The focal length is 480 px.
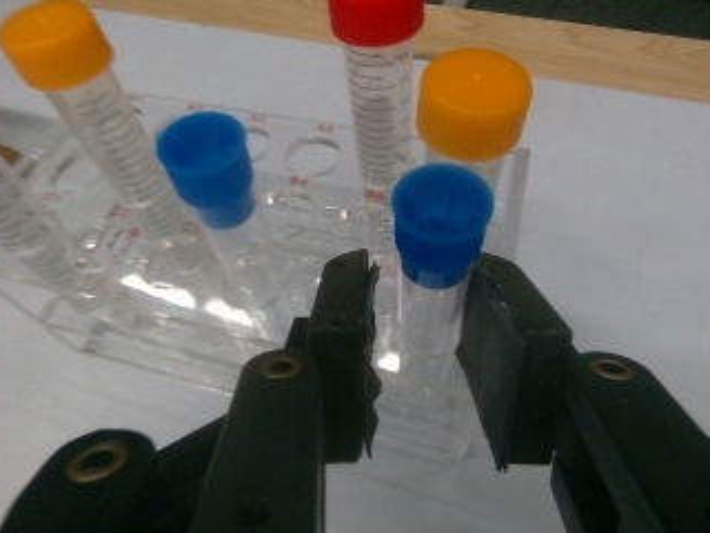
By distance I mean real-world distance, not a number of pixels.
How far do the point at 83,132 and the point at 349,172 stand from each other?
0.235 feet

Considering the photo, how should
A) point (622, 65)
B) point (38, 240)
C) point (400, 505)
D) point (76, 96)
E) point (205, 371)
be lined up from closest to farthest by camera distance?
1. point (76, 96)
2. point (38, 240)
3. point (400, 505)
4. point (205, 371)
5. point (622, 65)

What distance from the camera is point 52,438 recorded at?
0.180 metres

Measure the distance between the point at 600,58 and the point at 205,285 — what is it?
12.01 inches

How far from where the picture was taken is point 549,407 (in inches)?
2.95

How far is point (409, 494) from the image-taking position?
0.160 m

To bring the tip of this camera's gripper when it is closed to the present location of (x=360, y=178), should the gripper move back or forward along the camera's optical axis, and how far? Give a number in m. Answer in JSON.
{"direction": "forward", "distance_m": 0.033}

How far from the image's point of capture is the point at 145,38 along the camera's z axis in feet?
1.065

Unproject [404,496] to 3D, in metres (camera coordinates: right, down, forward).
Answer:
(0.017, 0.077, 0.160)

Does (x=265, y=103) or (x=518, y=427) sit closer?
(x=518, y=427)

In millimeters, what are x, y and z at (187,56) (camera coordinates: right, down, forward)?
(-107, -134, 309)

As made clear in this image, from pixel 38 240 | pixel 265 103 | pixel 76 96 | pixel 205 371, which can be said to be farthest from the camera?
pixel 265 103

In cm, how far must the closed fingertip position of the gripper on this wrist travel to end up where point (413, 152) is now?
5.3

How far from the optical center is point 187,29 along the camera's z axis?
32.6cm

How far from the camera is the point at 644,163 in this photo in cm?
23.4

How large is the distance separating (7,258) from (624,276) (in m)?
0.222

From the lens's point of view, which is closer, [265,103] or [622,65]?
[265,103]

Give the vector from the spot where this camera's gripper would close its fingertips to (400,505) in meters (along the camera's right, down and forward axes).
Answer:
(0.003, 0.072, 0.046)

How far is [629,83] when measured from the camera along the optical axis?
29.5cm

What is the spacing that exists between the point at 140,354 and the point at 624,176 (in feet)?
0.765

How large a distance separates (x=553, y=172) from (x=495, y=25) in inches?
6.45

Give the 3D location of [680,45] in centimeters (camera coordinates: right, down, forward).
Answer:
(21.7, -14.7, 31.3)

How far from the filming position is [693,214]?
0.703 ft

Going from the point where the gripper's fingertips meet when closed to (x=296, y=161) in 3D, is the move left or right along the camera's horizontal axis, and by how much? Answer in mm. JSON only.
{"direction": "left", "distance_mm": 31}

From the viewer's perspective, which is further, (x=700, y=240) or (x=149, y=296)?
(x=700, y=240)

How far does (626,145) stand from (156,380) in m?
0.246

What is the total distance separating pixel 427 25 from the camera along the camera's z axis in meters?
0.345
